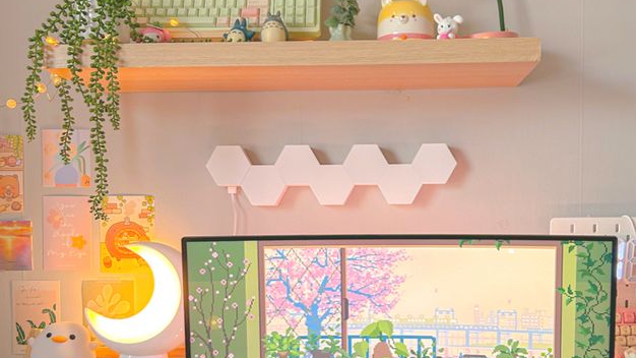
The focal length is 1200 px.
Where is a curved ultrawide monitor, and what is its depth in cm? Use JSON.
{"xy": [401, 330], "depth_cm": 216.7}
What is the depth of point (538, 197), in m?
2.273
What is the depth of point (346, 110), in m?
2.285
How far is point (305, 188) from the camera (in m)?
2.303
